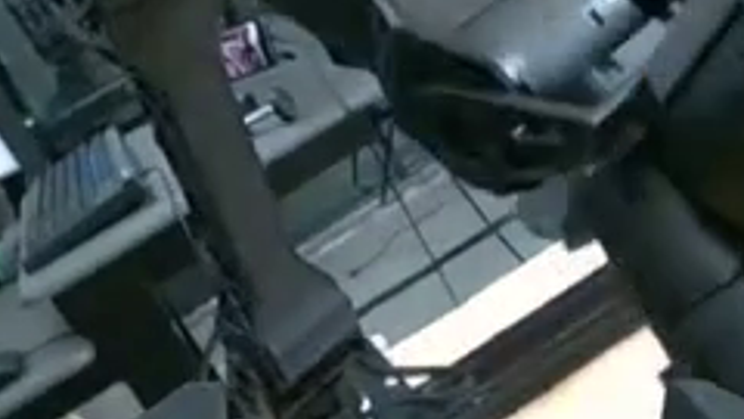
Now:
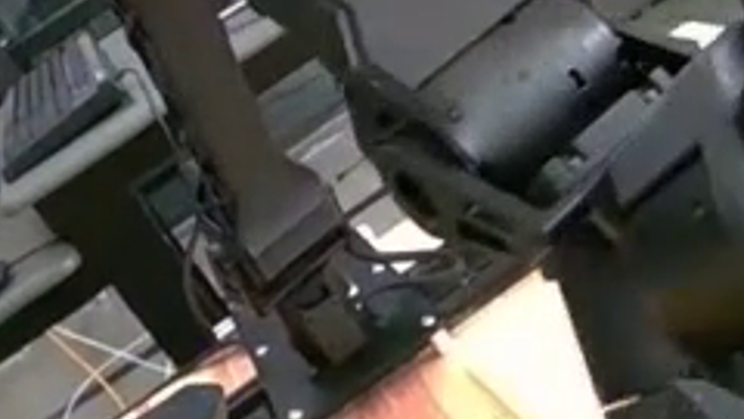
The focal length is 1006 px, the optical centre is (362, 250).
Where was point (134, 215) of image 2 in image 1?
[153, 316]
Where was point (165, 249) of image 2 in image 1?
[182, 353]
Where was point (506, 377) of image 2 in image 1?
out of view
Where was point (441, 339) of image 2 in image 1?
out of view
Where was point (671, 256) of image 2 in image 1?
moved
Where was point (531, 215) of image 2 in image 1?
moved
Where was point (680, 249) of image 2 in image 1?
moved
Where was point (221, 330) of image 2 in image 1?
out of view
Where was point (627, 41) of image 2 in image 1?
moved
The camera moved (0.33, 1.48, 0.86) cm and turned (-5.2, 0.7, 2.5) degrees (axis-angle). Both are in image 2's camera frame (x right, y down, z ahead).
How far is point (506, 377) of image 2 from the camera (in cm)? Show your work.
In image 1: out of view, so can't triangulate
Depth ≈ 61.0 cm
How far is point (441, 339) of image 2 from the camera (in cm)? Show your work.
In image 1: out of view, so can't triangulate
Depth ≈ 66.6 cm
